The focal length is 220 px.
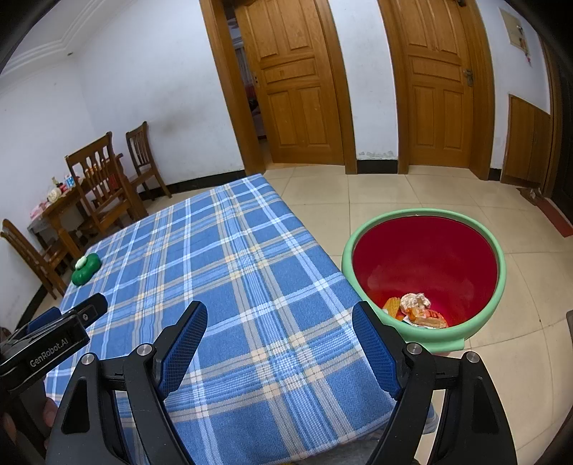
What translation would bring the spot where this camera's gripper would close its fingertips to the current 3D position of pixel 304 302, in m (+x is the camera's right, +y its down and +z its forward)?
(0.022, 0.022, 0.089)

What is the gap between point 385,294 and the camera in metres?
0.429

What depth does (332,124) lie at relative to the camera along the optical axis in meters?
1.658

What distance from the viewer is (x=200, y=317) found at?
10.2 centimetres

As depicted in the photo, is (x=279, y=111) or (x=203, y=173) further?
(x=203, y=173)

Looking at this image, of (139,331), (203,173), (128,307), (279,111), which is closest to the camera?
(139,331)

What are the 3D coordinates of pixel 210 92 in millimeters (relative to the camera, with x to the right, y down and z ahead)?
(-601, -1282, 1465)

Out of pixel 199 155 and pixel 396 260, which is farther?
pixel 199 155

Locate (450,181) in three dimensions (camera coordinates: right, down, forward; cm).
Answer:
(137.4, -51.4, 136.7)

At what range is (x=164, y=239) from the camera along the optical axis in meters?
0.388

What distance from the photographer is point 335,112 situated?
155.9 centimetres

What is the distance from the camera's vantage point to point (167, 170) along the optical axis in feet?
6.794

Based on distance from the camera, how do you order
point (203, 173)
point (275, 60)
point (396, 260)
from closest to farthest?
point (396, 260), point (275, 60), point (203, 173)

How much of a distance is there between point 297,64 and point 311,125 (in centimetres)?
59.4

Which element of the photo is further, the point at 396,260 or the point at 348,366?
the point at 396,260

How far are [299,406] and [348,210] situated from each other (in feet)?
4.202

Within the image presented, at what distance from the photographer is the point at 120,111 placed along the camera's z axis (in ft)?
5.315

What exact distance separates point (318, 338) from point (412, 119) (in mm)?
1986

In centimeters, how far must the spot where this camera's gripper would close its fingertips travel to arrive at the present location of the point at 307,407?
9.1

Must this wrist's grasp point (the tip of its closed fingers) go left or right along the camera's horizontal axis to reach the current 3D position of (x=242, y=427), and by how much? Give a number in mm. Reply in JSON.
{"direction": "left", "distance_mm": 32}

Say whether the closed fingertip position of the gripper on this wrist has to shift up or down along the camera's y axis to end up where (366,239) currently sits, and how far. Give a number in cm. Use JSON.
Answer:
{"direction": "up", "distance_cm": 4.6}

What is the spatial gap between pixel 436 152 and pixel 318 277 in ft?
6.825

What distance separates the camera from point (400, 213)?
340mm

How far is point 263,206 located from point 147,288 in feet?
0.792

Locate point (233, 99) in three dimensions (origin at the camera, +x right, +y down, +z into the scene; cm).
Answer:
(-39.1, -117.6, 148.0)

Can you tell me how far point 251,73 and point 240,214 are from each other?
6.580 ft

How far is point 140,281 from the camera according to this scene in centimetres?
30.2
